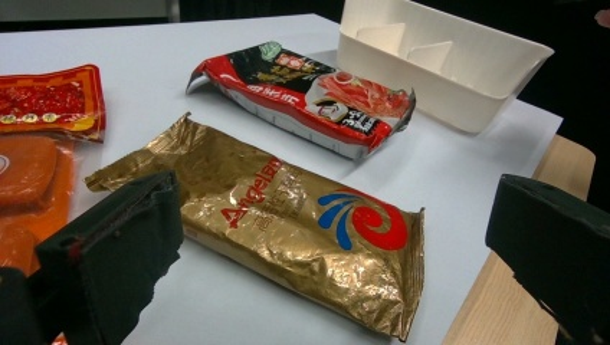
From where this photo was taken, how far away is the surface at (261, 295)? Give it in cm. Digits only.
16.6
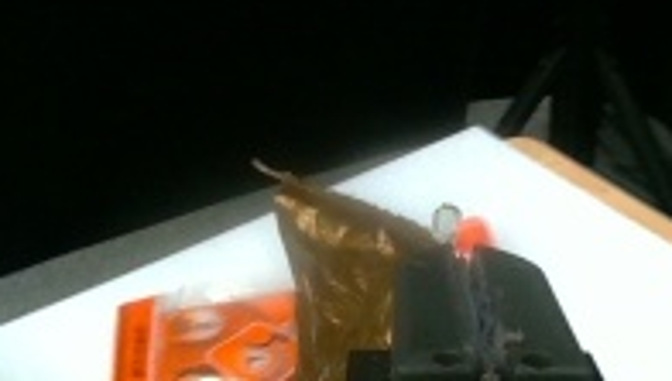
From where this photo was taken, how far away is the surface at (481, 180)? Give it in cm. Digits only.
60.6
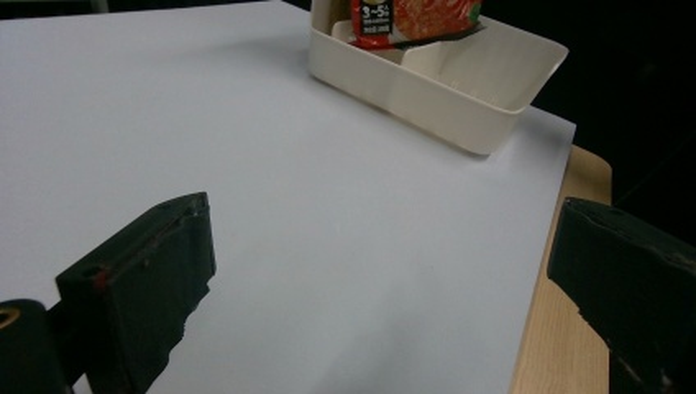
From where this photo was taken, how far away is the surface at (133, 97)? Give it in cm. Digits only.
28.2
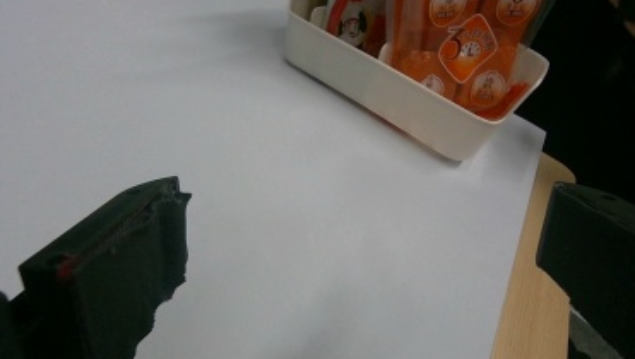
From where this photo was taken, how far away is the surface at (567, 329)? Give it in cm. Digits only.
25.2
